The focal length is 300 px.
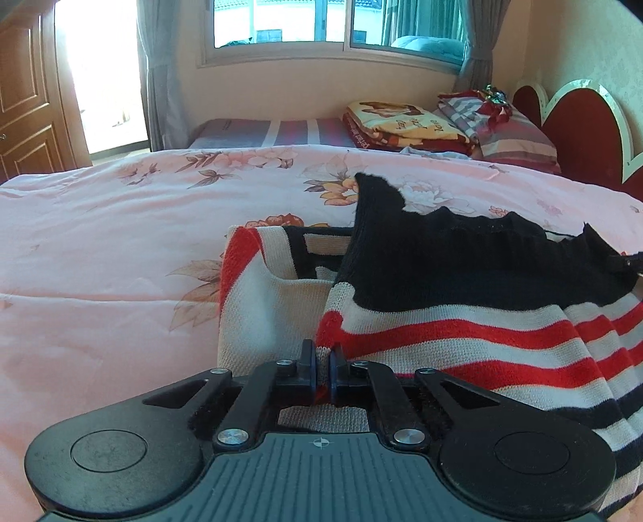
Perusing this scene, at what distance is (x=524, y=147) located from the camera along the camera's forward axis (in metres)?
1.031

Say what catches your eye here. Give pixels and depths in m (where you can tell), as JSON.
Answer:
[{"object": "folded printed blanket", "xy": [398, 125], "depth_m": 1.150}, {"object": "wooden door", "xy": [28, 88]}, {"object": "pink flowered bedspread", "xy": [121, 261], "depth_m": 0.232}, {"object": "knitted sweater", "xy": [462, 321]}, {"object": "red headboard", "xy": [579, 121]}]

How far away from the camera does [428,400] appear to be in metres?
0.081

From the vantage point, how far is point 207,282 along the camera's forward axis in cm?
22.1

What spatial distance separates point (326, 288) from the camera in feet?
0.620

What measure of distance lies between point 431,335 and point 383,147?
1.161 metres

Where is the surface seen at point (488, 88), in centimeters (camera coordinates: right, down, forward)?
(95.5, -109.4, 127.4)

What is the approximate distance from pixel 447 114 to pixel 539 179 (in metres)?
1.226

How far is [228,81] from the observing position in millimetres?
1442

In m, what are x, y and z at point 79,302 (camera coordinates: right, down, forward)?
(-0.207, 0.020, 0.195)

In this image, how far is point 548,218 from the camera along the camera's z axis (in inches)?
12.58

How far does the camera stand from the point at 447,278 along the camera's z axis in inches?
7.83

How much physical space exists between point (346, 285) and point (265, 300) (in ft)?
0.156

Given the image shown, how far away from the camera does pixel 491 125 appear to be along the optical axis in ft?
3.515

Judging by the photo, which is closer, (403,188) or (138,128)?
(403,188)

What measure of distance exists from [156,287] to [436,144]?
1.249 m

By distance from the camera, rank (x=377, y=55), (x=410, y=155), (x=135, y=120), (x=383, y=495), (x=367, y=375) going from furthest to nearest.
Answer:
(x=135, y=120) > (x=377, y=55) > (x=410, y=155) > (x=367, y=375) > (x=383, y=495)

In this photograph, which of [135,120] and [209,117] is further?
[135,120]
